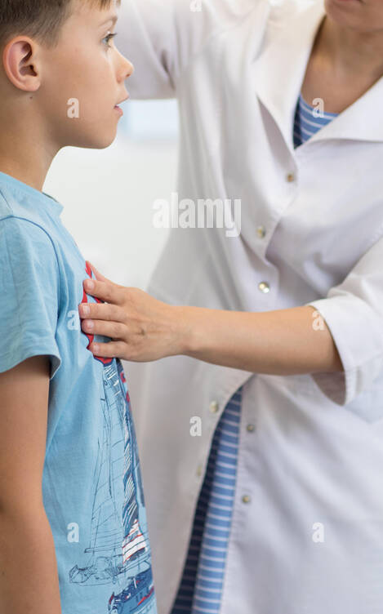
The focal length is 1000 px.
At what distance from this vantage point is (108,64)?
89 cm

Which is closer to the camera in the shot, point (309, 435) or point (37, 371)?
point (37, 371)

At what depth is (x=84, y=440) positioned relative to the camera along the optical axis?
2.84 ft

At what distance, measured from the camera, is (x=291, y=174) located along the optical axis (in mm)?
1146

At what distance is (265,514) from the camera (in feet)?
3.82

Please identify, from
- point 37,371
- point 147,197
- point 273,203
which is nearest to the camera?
point 37,371

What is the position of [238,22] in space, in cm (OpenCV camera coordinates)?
(6, -35, 120)

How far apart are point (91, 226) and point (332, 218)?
97cm

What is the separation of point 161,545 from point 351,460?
0.81 feet

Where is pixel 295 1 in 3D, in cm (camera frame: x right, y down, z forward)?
(13, -39, 125)

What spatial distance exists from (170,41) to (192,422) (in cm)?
45

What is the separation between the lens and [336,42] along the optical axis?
119 cm

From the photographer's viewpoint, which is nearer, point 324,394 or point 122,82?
point 122,82

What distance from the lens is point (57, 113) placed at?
87 centimetres

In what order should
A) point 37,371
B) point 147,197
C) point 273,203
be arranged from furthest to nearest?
1. point 147,197
2. point 273,203
3. point 37,371

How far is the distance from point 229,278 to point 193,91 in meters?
0.23

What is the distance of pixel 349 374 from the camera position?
1064 mm

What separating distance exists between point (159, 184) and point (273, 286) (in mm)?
1028

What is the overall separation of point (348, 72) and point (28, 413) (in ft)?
2.04

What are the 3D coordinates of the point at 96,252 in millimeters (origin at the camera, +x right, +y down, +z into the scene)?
(-197, -114, 2076)

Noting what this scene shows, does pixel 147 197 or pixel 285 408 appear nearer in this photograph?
pixel 285 408

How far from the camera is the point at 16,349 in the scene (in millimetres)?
775

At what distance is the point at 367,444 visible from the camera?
118cm
